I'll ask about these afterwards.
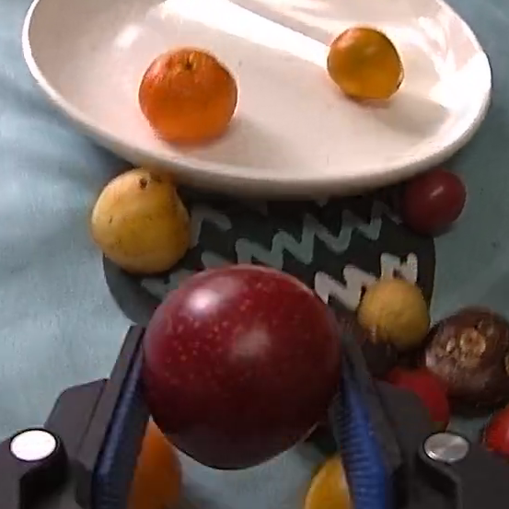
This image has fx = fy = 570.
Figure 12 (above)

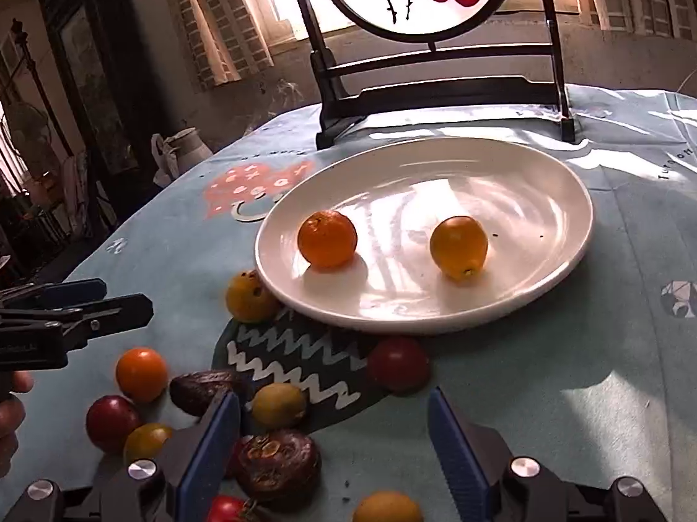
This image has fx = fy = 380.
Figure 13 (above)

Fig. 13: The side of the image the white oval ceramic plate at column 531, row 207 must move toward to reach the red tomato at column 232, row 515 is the left.
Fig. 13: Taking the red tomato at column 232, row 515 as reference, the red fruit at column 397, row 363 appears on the right side in the photo.
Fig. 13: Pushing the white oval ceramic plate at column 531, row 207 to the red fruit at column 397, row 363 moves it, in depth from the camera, closer
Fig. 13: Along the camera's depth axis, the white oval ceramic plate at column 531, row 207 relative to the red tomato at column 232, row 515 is farther.
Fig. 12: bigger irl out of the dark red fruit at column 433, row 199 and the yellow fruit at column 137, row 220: the yellow fruit
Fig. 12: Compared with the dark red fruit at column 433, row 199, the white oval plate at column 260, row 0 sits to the left in the photo.
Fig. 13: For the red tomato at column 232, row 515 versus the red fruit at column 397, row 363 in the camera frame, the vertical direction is down.
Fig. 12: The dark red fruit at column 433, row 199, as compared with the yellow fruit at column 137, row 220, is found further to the right in the image.
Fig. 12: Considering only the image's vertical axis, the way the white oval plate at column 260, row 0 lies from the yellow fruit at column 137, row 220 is up.
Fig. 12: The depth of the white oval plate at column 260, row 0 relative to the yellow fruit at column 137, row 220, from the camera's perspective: farther.
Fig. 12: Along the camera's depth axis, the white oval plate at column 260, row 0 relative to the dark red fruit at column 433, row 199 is farther.
